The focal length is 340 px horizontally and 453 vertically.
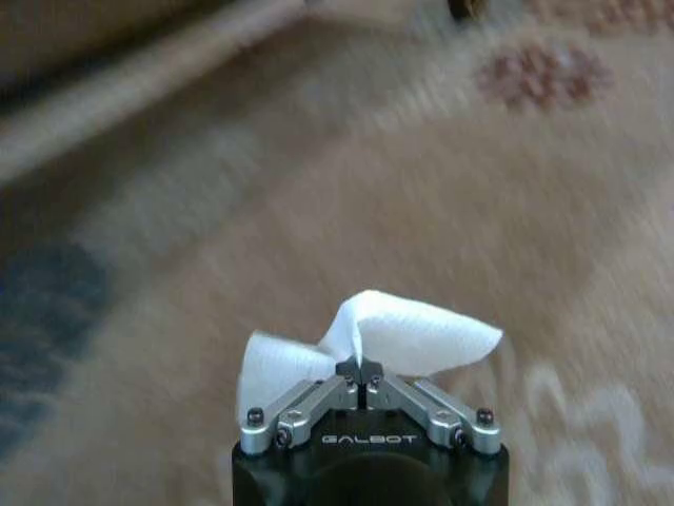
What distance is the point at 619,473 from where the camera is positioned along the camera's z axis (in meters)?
0.247

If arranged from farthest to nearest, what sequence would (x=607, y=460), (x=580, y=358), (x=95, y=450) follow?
(x=95, y=450), (x=580, y=358), (x=607, y=460)

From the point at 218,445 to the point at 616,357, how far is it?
0.364 meters

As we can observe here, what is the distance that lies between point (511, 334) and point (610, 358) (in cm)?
7.9

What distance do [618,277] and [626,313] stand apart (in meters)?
0.036

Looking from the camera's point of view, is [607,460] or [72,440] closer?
[607,460]

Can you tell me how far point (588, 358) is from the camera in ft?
0.980

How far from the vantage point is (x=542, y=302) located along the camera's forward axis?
13.40 inches

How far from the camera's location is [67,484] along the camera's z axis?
330 mm

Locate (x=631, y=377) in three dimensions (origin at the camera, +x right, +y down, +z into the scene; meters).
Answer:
(0.243, 0.076, 0.282)

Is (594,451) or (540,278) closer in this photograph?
(594,451)

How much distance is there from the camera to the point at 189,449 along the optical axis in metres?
0.325

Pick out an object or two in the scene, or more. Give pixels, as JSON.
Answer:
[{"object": "white crumpled paper scrap", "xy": [405, 335]}]

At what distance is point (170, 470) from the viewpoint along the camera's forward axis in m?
0.316

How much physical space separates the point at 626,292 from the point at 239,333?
0.402 metres

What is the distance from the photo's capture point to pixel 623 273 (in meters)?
0.339

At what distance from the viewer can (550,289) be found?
346 millimetres

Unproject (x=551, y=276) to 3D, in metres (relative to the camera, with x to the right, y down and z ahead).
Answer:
(0.221, 0.015, 0.355)
